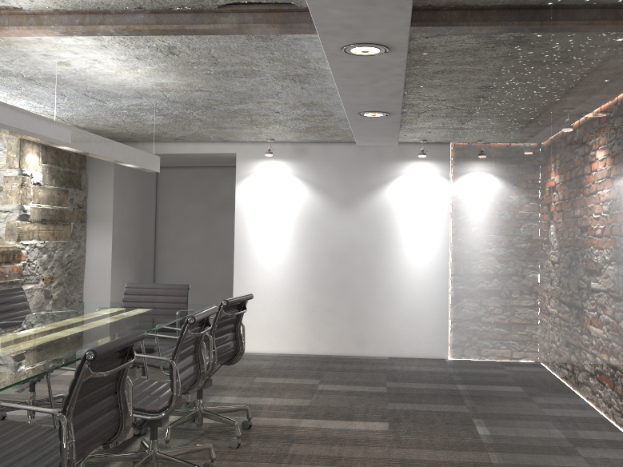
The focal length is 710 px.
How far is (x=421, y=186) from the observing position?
708cm

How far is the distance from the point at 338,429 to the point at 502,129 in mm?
2088

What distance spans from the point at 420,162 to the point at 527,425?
4.32 meters

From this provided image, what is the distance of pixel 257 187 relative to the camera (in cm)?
726

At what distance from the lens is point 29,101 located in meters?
5.21

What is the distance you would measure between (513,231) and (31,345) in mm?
2262

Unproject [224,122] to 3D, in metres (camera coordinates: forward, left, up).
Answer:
(6.05, 0.74, 0.95)

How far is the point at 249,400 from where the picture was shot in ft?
17.1

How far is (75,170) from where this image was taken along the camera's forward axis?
282 inches

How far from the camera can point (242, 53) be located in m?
3.71

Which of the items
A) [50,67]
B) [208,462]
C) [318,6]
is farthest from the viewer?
[50,67]

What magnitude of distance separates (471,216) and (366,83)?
1826mm

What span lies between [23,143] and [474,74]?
4011mm

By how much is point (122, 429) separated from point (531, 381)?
5.42 feet

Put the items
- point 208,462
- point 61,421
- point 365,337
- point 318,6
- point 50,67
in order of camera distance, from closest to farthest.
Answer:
1. point 61,421
2. point 318,6
3. point 208,462
4. point 50,67
5. point 365,337

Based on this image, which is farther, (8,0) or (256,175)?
(256,175)

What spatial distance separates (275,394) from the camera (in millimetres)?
5386

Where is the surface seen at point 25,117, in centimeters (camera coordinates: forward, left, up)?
(317, 127, 52)

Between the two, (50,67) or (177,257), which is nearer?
(50,67)

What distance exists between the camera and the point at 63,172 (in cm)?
691

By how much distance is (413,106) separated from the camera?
16.8ft

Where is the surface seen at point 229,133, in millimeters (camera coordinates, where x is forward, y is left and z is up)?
(6674, 776, 948)

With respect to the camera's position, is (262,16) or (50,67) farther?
(50,67)
